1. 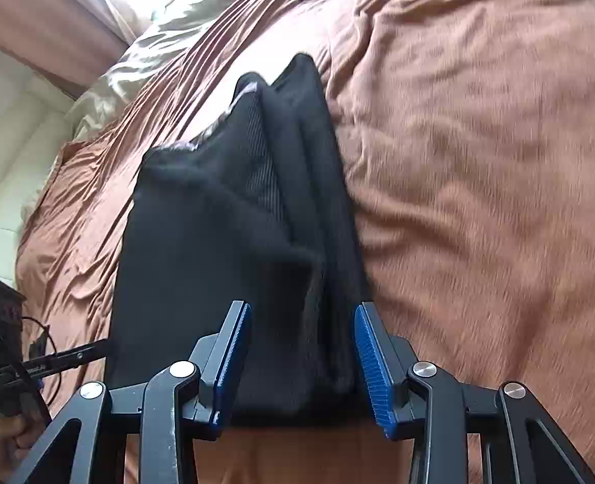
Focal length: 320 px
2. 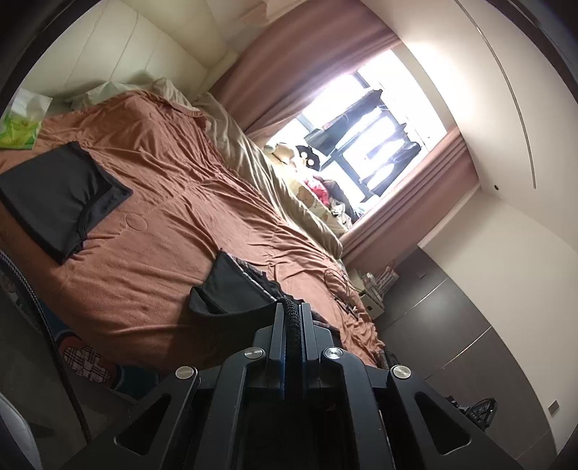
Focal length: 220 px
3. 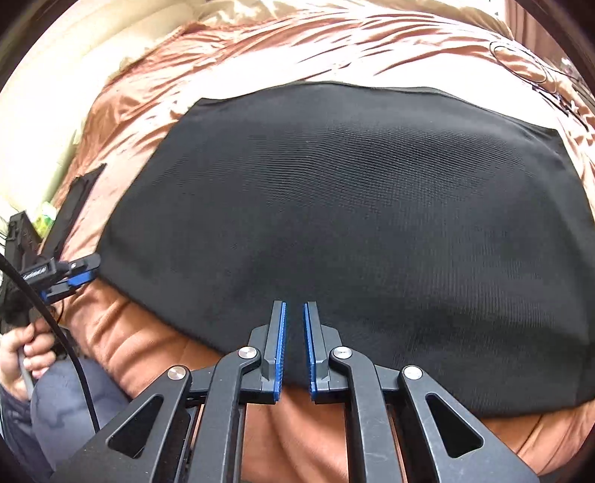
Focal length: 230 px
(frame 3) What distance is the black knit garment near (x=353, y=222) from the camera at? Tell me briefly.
Looks like 5.6 in.
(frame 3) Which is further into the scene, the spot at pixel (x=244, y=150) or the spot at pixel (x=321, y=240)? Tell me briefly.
The spot at pixel (x=244, y=150) is the more distant one.
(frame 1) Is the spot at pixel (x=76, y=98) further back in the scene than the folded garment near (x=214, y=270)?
yes
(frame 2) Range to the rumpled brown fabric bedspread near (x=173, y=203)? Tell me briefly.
Looks like 22.8 in.
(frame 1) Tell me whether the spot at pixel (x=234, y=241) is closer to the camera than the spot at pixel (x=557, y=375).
no
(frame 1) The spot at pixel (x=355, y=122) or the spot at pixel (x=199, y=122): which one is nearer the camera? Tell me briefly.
Pretty sure it's the spot at pixel (x=355, y=122).
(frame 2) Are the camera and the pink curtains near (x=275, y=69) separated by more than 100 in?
no
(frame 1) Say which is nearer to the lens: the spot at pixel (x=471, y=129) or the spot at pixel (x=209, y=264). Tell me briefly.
It's the spot at pixel (x=471, y=129).
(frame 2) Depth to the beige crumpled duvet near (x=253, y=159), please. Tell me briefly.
The camera is 49.9 in from the beige crumpled duvet near (x=253, y=159).
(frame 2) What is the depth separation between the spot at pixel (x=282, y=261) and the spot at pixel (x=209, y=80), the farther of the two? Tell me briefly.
Looks like 14.1 in.
